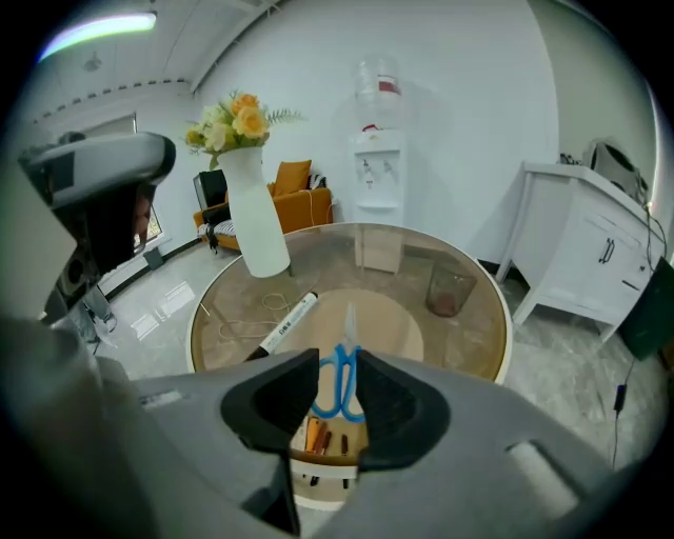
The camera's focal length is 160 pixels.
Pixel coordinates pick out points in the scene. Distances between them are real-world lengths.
spatial distance pixel column 322, row 159 to pixel column 459, row 214: 112.6 cm
depth order pixel column 439, row 195 vs pixel column 315, row 168 - farther: pixel column 315, row 168
sensor-to-pixel column 238, row 186 distance: 22.4 cm
pixel column 459, row 214 distance to camera: 88.5 cm
pixel column 417, row 217 range from camera: 104.8 cm
closer: pixel column 243, row 264 or pixel column 322, row 159: pixel column 243, row 264
spatial distance pixel column 417, row 217 to pixel column 439, row 195: 21.7 cm
